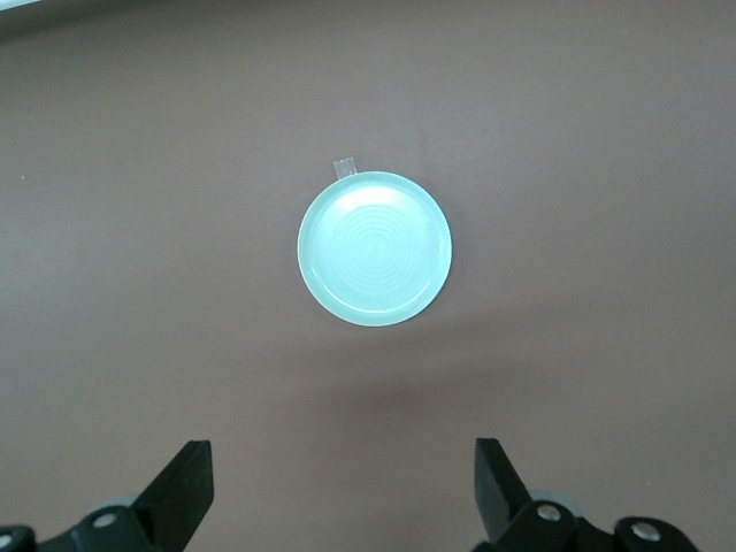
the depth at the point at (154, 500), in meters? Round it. Somewhere near 0.11 m.
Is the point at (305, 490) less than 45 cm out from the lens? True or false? False.
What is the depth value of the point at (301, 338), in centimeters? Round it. Around 57 cm.
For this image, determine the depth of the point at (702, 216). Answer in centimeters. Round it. Roughly 51 cm from the viewpoint.
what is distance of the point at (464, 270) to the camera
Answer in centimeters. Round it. It's roughly 54 cm from the lens.
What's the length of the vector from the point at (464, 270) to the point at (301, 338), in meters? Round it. Best guess: 0.22 m.
